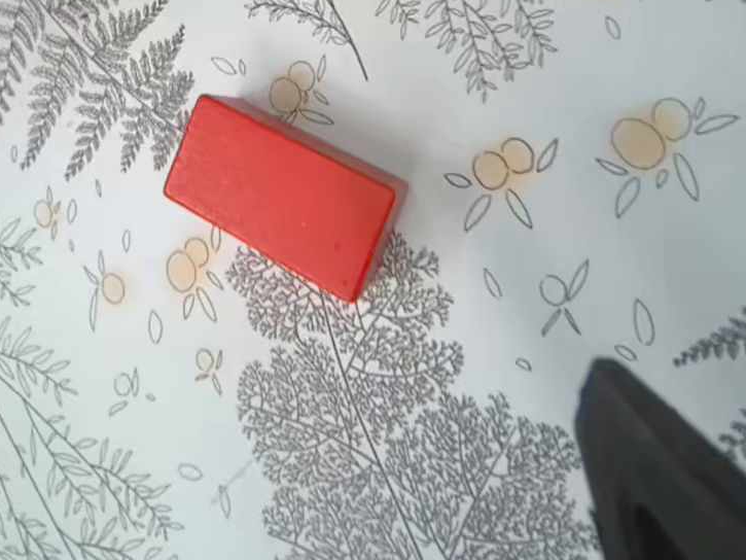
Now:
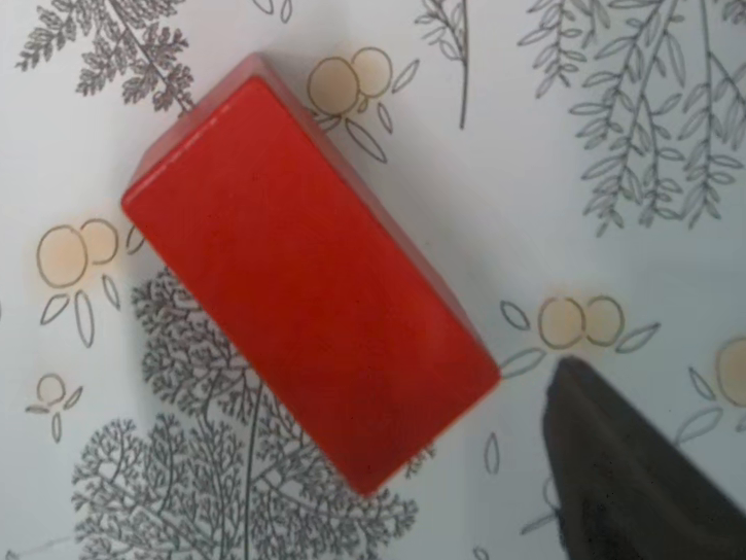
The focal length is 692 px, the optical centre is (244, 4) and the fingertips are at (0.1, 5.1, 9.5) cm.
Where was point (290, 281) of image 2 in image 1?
[270, 202]
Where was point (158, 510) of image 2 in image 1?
[296, 417]
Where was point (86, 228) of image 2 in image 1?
[187, 246]
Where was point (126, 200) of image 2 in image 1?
[171, 200]
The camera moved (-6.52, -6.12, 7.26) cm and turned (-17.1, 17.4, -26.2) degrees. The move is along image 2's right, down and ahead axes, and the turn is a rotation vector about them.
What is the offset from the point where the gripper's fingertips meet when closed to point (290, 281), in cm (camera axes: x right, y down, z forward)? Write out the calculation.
In image 1: (270, 202)
Lens distortion: small
Without the rotation = (270, 202) rotated by (17.1, -17.4, 26.2) degrees = (19, -57)
Disparity in y = -57 - 281 = -338 px
Pixels from centre = -57 - 4 = -61 px
Depth = (focal length * move down - pixels from centre * move ahead) / disparity = (692 * (-6.12) - (-61) * 7.26) / (-338) = (-4235.04 - (-442.86)) / (-338) = -3792.18 / (-338) = 11.2 cm
Right of the camera ≈ 0.7 cm
Down from the camera ≈ 4.2 cm
From the fingertips = (right, down, depth) - fingertips = (0.7, 4.2, 11.2) - (0.1, 5.1, 9.5) = (0.6, -0.9, 1.7) cm
Would the fingertips close on that exact spot? no
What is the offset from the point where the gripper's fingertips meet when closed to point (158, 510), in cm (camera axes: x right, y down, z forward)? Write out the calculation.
In image 1: (296, 417)
Lens distortion: small
Without the rotation = (296, 417) rotated by (17.1, -17.4, 26.2) degrees = (-39, 129)
Disparity in y = 129 - 510 = -381 px
Pixels from centre = 129 - 4 = 125 px
Depth = (focal length * move down - pixels from centre * move ahead) / disparity = (692 * (-6.12) - 125 * 7.26) / (-381) = (-4235.04 - 907.5) / (-381) = -5142.54 / (-381) = 13.5 cm
Right of the camera ≈ -1.7 cm
Down from the camera ≈ 9.2 cm
From the fingertips = (right, down, depth) - fingertips = (-1.7, 9.2, 13.5) - (0.1, 5.1, 9.5) = (-1.8, 4.1, 4.0) cm
Would the fingertips close on that exact spot? no
